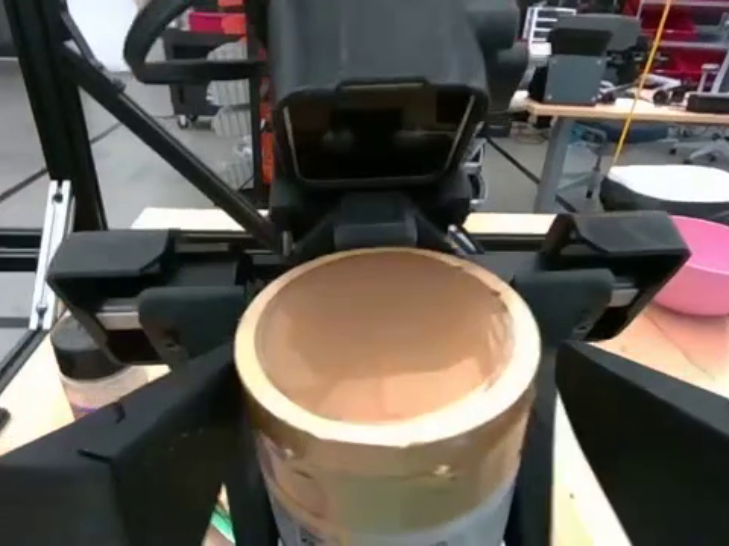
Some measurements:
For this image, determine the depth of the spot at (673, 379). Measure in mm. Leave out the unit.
84
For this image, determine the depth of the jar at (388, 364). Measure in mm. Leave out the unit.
117
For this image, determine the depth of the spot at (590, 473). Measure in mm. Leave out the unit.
348
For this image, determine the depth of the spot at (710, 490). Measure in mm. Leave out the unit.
67
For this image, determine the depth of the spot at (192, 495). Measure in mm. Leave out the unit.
79
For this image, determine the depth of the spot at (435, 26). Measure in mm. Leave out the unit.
109
